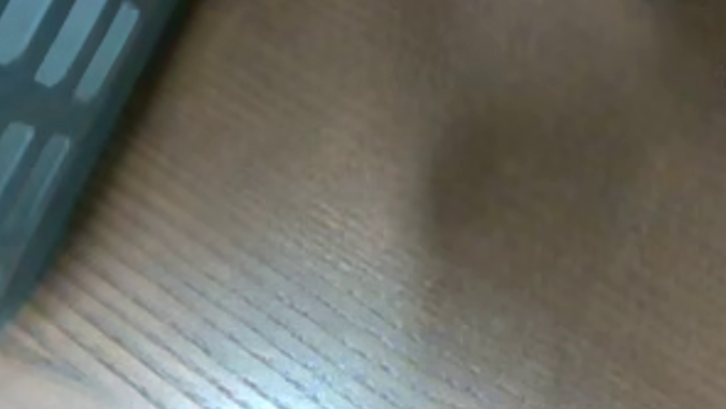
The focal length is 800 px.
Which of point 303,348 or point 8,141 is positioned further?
point 303,348

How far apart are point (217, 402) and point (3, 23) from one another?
131 millimetres

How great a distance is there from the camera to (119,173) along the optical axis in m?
0.249

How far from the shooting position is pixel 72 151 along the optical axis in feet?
0.680

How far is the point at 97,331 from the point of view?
24.5 cm

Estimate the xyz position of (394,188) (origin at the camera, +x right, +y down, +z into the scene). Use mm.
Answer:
(10, -5, 239)

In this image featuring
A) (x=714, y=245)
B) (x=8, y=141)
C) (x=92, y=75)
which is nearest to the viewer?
(x=8, y=141)

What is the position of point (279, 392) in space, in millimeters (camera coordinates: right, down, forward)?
(-25, 56, 237)

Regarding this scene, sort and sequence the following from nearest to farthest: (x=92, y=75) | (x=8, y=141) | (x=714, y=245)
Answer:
1. (x=8, y=141)
2. (x=92, y=75)
3. (x=714, y=245)

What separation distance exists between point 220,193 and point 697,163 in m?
0.142

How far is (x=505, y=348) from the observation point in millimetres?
231

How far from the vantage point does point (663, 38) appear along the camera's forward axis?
235 millimetres

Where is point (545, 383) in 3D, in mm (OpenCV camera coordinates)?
(53, 52, 229)

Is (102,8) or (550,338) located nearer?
(102,8)

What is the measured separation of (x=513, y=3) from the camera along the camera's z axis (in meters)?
0.241

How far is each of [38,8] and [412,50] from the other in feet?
0.382

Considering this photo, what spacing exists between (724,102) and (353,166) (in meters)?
0.111

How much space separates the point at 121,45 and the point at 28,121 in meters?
0.038

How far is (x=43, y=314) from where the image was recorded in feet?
0.811

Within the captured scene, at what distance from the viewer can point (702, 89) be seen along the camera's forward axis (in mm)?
232

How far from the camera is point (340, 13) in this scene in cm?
24.6

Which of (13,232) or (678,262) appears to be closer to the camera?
(13,232)

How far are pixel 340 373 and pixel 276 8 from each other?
112 millimetres
